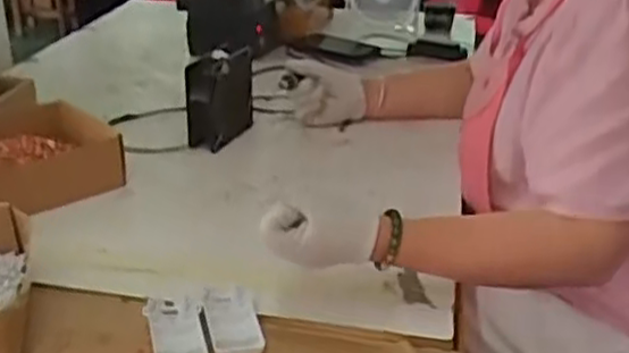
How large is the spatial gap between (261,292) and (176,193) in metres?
0.235

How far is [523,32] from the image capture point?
85.4cm

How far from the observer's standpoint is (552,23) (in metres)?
0.809

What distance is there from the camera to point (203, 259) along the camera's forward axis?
82.4cm

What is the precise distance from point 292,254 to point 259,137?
435 millimetres

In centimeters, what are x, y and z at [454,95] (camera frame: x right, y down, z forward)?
(18.2, -10.5, 107.6)

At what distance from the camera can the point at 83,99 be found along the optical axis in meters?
1.282

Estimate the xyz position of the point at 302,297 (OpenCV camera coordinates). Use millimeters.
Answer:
(-12, 115, 764)

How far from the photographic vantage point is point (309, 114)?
106.8cm

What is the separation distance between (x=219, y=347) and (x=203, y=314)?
0.041m

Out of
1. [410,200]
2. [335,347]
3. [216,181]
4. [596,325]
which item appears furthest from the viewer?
[410,200]

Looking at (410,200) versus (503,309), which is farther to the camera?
(410,200)

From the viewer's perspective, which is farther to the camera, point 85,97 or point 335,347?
point 85,97

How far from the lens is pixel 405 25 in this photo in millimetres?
1501

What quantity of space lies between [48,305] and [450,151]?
0.609 meters

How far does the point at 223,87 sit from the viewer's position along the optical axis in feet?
3.488

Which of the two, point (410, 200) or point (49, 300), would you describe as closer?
point (49, 300)

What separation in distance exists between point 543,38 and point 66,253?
1.698 feet

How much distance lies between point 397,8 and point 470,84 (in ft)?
1.417

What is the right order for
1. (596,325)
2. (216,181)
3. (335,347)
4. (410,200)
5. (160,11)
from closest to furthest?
(335,347)
(596,325)
(216,181)
(410,200)
(160,11)

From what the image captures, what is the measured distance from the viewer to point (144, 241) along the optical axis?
86.6 centimetres

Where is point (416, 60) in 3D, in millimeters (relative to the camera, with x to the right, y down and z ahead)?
(158, -181, 1288)

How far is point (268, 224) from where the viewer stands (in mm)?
691
